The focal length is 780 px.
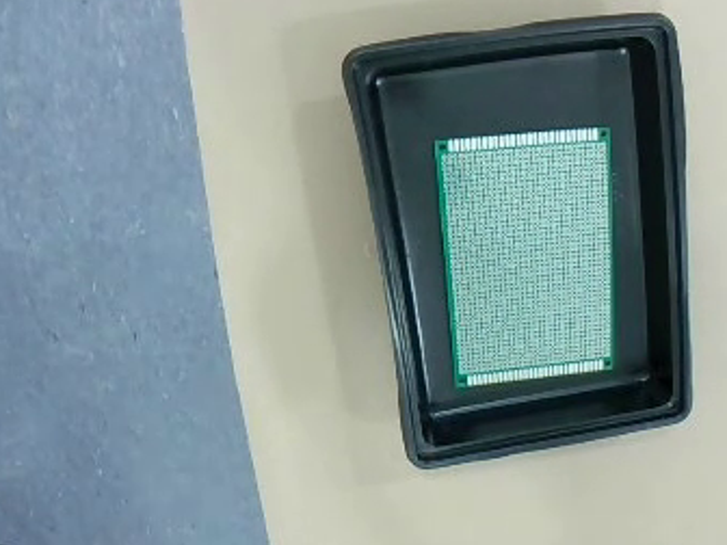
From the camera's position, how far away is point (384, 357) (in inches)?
14.59

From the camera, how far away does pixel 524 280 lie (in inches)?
14.07

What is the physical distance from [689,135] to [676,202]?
0.139 ft

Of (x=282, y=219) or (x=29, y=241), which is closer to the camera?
(x=282, y=219)

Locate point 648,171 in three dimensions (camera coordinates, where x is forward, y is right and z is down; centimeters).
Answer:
(33.5, 12.8, -4.7)

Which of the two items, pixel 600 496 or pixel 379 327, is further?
pixel 600 496

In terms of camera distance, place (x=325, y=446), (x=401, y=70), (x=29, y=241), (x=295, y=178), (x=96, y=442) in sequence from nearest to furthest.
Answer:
(x=401, y=70) < (x=295, y=178) < (x=325, y=446) < (x=29, y=241) < (x=96, y=442)

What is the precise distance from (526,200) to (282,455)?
174 millimetres

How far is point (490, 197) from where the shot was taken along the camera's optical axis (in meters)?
0.346

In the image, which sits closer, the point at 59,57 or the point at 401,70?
the point at 401,70

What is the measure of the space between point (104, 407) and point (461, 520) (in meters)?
1.076

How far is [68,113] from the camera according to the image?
1185mm

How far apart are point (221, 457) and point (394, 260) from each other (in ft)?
3.704

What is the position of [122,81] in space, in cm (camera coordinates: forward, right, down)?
(117.2, -38.0, -30.7)

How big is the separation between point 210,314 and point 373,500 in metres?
0.931

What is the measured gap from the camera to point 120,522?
1408 mm

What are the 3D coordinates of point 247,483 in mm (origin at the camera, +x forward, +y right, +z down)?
(1381, -215, 382)

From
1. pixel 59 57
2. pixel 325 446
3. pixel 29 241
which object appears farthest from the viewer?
pixel 29 241

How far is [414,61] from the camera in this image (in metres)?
0.308

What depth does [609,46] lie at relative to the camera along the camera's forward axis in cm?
32.0

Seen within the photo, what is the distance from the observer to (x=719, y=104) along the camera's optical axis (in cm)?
33.5

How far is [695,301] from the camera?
363mm

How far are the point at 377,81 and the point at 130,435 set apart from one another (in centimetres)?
117.9
